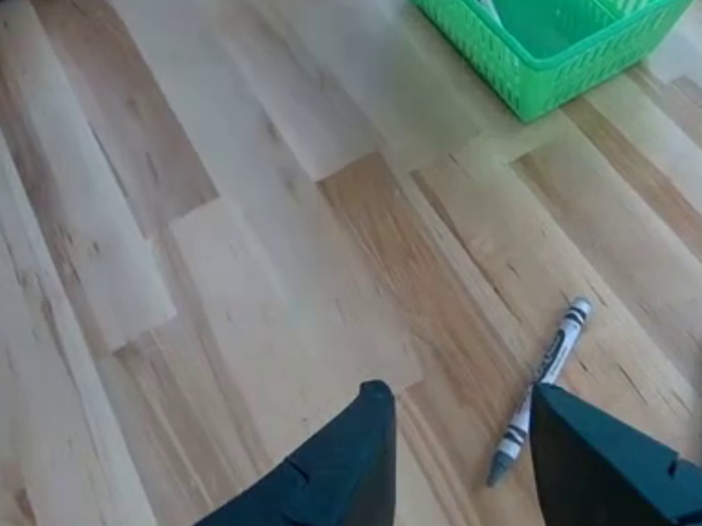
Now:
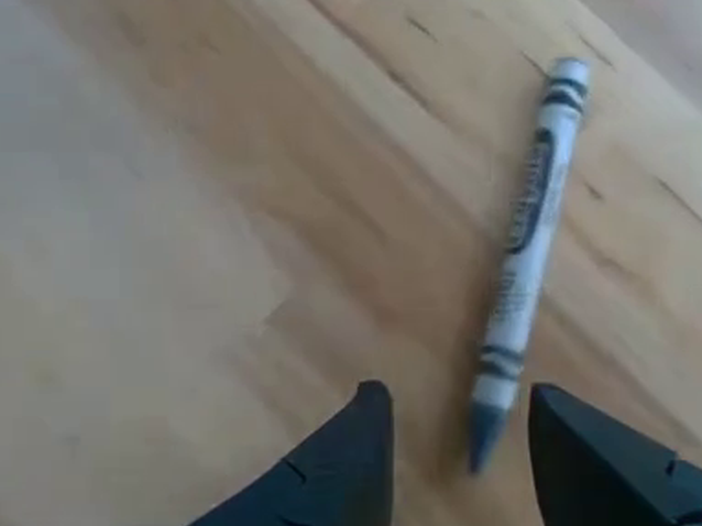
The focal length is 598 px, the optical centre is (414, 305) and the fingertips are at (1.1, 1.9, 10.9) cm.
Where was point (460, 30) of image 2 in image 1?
[533, 274]
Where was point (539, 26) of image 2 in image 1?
[573, 280]
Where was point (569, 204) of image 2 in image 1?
[568, 369]
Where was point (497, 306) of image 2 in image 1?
[519, 406]
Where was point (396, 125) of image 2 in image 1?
[491, 312]
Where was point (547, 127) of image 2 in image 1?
[562, 329]
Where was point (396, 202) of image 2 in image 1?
[482, 348]
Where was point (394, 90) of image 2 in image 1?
[494, 296]
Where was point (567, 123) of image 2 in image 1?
[572, 329]
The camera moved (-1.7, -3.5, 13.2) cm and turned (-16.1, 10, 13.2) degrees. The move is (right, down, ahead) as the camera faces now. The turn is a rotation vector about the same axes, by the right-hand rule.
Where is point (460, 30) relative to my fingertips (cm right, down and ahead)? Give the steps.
Same point in image 1: (533, 274)
Lens distortion: small
With the camera's turn undone = (533, 274) rotated by (16.1, -10, -13.2) degrees = (401, 86)
Shift in x = 401 - 460 = -59 px
Pixels from centre = 401 - 414 = -13 px
Depth = (focal length * move right - pixels from centre * move ahead) / shift = (598 * (-1.7) - (-13) * 13.2) / (-59) = (-1016.6 - (-171.6)) / (-59) = -845 / (-59) = 14.3 cm
Right of the camera = (x - centre x) * depth / focal length = (460 - 414) * 14.3 / 598 = 1.1 cm
Down from the camera = (y - centre y) * depth / focal length = (30 - 305) * 14.3 / 598 = -6.6 cm
From the fingertips = (right, down, depth) - fingertips = (1.1, -6.6, 14.3) - (1.1, 1.9, 10.9) = (0.0, -8.5, 3.4) cm
Between the fingers? no
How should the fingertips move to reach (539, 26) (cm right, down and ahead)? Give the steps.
Same point in image 1: (573, 280)
Lens distortion: small
With the camera's turn undone = (573, 280) rotated by (16.1, -10, -13.2) degrees = (442, 84)
Shift in x = 442 - 539 = -97 px
Pixels from centre = 442 - 414 = 28 px
Depth = (focal length * move right - pixels from centre * move ahead) / shift = (598 * (-1.7) - 28 * 13.2) / (-97) = (-1016.6 - 369.6) / (-97) = -1386.2 / (-97) = 14.3 cm
Right of the camera = (x - centre x) * depth / focal length = (539 - 414) * 14.3 / 598 = 3.0 cm
Down from the camera = (y - centre y) * depth / focal length = (26 - 305) * 14.3 / 598 = -6.7 cm
From the fingertips = (right, down, depth) - fingertips = (3.0, -6.7, 14.3) - (1.1, 1.9, 10.9) = (1.9, -8.6, 3.4) cm
Between the fingers? no
